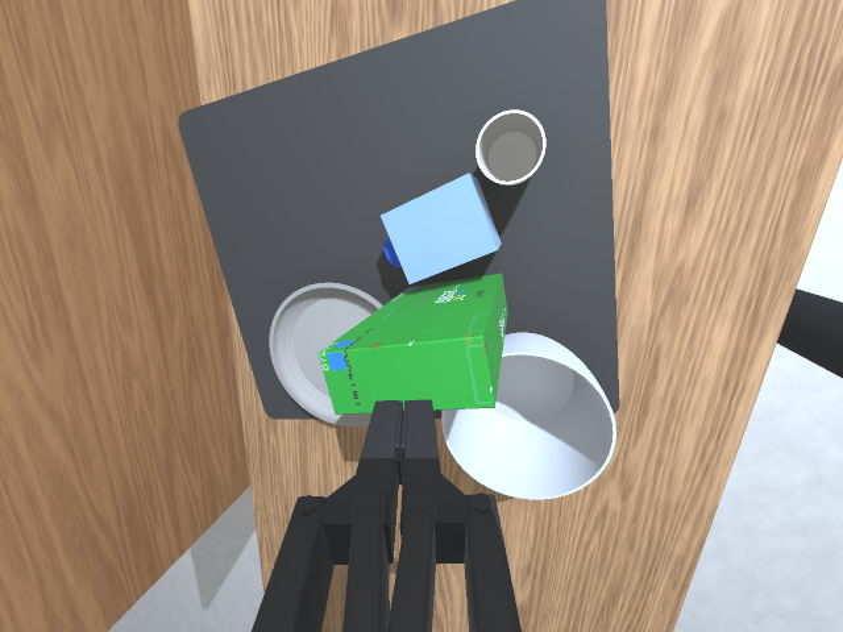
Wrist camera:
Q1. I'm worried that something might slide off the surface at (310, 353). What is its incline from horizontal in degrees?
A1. About 0 deg.

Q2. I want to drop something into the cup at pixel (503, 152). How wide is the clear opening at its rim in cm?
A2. About 4.5 cm.

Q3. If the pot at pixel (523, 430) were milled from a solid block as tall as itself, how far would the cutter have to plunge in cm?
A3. About 8.9 cm.

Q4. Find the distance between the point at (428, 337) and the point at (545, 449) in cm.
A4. About 21.8 cm.

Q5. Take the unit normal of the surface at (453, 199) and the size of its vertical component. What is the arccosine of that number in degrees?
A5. About 0 deg.

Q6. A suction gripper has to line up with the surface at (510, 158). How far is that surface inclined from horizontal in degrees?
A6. About 0 deg.

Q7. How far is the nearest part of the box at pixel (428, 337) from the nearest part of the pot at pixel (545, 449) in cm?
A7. About 0.5 cm.

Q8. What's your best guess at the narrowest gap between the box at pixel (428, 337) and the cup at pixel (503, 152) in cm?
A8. About 7.6 cm.

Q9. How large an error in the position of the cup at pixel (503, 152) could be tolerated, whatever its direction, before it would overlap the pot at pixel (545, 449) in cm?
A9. About 12.0 cm.

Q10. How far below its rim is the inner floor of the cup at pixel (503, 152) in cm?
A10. About 5.2 cm.

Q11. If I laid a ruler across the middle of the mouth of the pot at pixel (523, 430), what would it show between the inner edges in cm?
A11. About 12.5 cm.

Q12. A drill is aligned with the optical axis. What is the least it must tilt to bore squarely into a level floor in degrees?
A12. About 22 deg.

